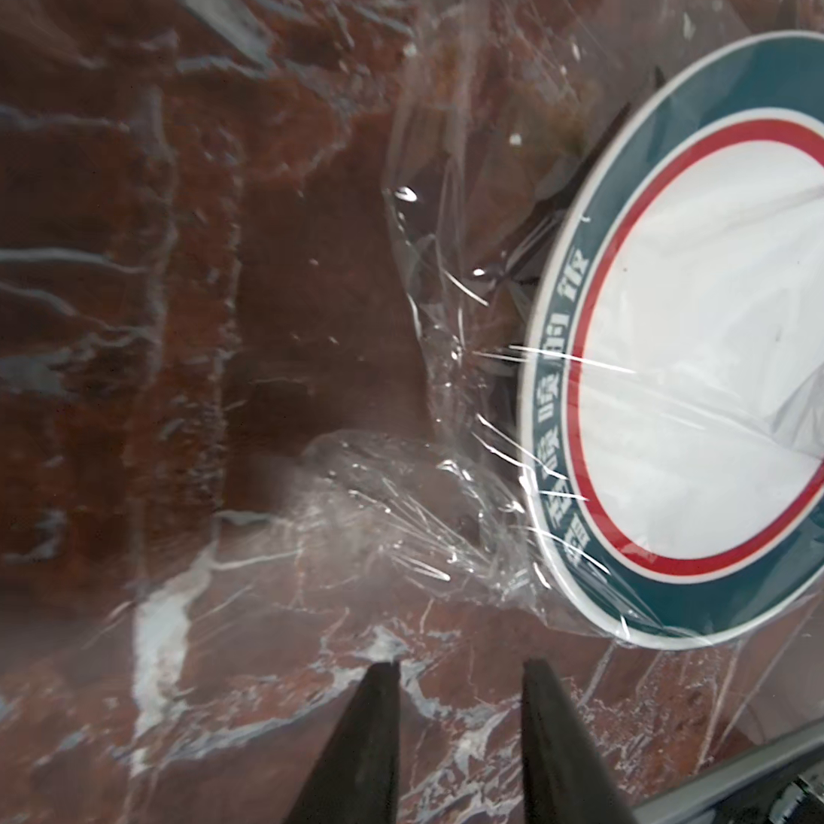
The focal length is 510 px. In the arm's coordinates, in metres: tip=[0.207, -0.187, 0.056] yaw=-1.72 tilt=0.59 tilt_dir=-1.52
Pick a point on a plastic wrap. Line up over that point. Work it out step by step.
Plastic wrap: pixel (756, 363)
Spot straight below the gripper: (362, 552)
Error right in the image ≈ 0.151 m
Error up in the image ≈ 0.027 m
Image right, in the arm's axes = (cos(yaw), sin(yaw)) = (cos(-1.72), sin(-1.72)) = (-0.149, -0.989)
Image up, in the arm's axes = (-sin(yaw), cos(yaw)) = (0.989, -0.149)
Move = error right * image right + error up * image up = 0.151 * (-0.149, -0.989) + 0.027 * (0.989, -0.149) = (0.004, -0.153) m
Goal = tip + move = (0.207, -0.187) + (0.004, -0.153) = (0.211, -0.340) m
Length of the move = sqrt(0.004^2 + (-0.153)^2) = 0.153 m
Lined up before the move (within 0.02 m)? 0.153 >= 0.02, so no
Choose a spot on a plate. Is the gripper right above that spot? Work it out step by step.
Plate: pixel (731, 325)
Spot straight below the gripper: (362, 552)
Error right in the image ≈ 0.132 m
Error up in the image ≈ 0.042 m
Image right, in the arm's axes = (cos(yaw), sin(yaw)) = (cos(-1.72), sin(-1.72)) = (-0.149, -0.989)
Image up, in the arm's axes = (-sin(yaw), cos(yaw)) = (0.989, -0.149)
Move = error right * image right + error up * image up = 0.132 * (-0.149, -0.989) + 0.042 * (0.989, -0.149) = (0.022, -0.137) m
Goal = tip + move = (0.207, -0.187) + (0.022, -0.137) = (0.229, -0.324) m
Length of the move = sqrt(0.022^2 + (-0.137)^2) = 0.139 m
Lined up (within 0.02 m)? 0.139 >= 0.02, so no
